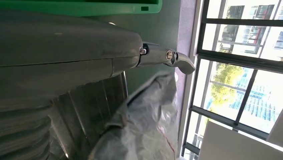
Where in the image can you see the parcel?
(147, 123)

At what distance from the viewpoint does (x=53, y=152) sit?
24.5 centimetres
